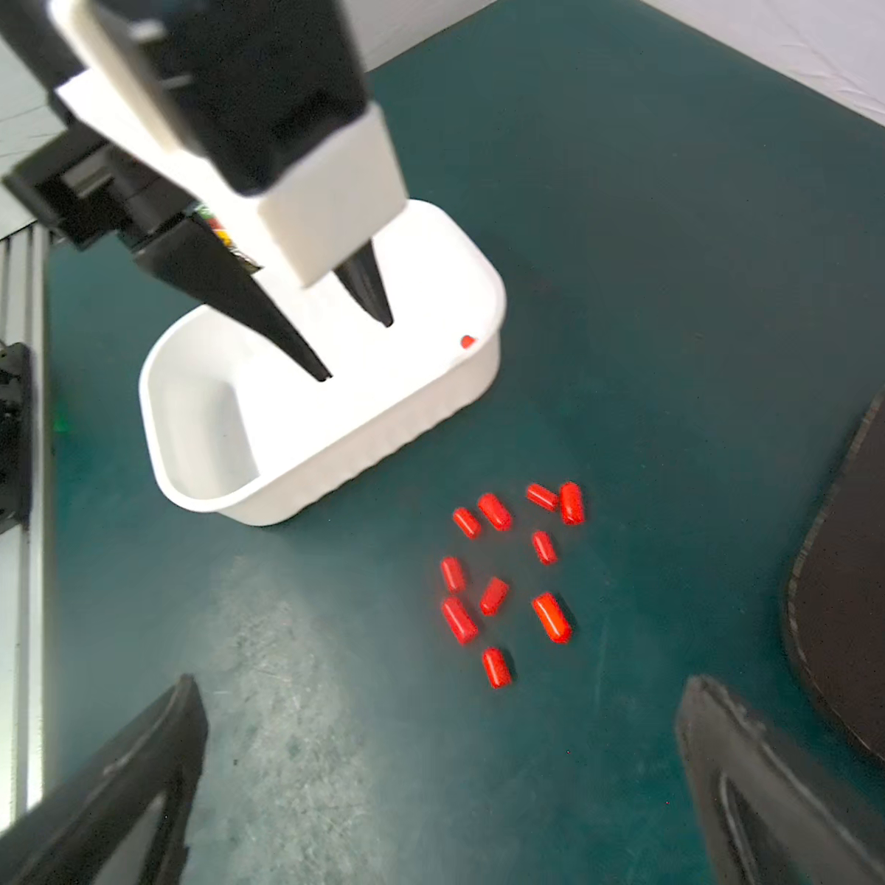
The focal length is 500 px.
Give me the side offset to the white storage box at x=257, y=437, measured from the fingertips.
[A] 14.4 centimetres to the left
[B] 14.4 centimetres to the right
A
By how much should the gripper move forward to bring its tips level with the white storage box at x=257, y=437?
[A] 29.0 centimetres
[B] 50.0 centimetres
A
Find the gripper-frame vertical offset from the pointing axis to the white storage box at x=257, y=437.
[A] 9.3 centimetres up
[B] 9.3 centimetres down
B
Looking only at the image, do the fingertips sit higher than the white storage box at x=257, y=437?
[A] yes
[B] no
B
